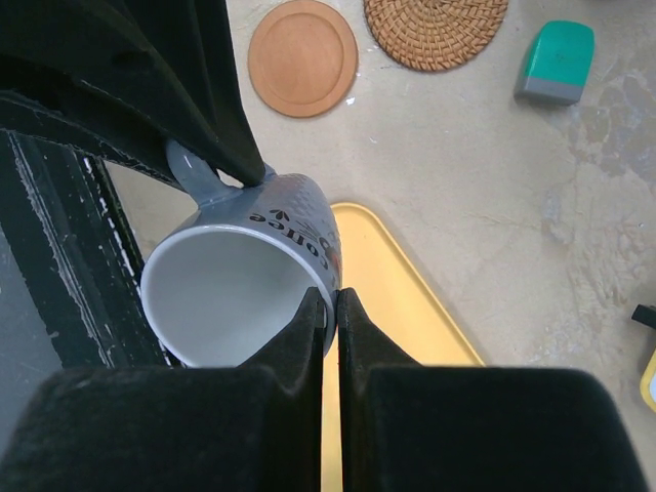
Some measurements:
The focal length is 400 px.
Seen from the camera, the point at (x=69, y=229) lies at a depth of 0.379m.
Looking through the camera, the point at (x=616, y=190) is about 0.314m away.
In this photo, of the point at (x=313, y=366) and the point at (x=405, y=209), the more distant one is the point at (x=405, y=209).
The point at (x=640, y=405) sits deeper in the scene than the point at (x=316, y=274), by 0.212m.
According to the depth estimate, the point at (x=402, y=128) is 0.328m from the camera.
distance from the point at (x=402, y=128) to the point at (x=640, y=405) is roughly 0.310m
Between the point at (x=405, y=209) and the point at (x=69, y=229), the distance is 0.315m.
